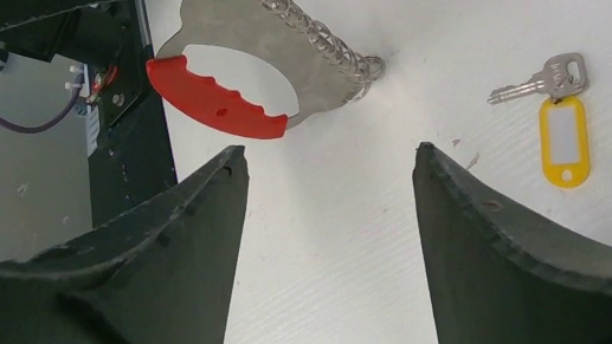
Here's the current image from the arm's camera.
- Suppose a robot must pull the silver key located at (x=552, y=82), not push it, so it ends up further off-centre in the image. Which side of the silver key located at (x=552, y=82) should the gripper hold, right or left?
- Right
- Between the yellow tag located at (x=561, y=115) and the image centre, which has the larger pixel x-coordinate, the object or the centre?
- The object
